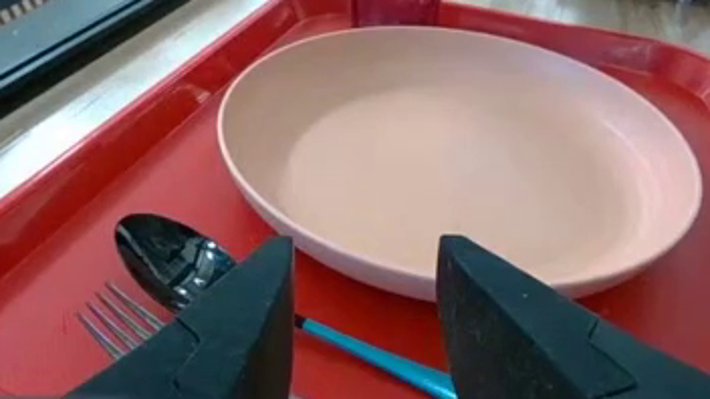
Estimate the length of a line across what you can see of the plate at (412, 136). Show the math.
Real size ~ 23.6 cm
Edge pixels: (226, 163), (694, 163)
Size in the image = 694 - 226 = 468 px
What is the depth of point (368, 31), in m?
0.448
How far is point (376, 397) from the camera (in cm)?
25.2
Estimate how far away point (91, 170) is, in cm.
34.6
